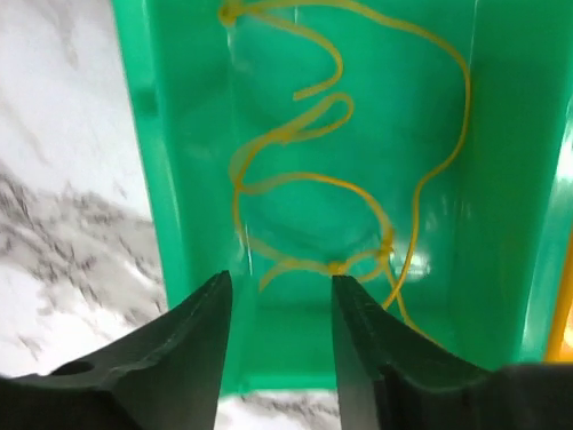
Nearer to camera: pixel (416, 16), or pixel (162, 6)? Answer in JSON.
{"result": "pixel (162, 6)"}
Need to know how much deeper pixel (28, 229) is than pixel (265, 145). Give it in cm. Answer in JSON.
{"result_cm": 3.3}
For pixel (528, 287) and pixel (291, 166), whose distance to the camera is larger? Answer in JSON.
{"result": "pixel (291, 166)"}
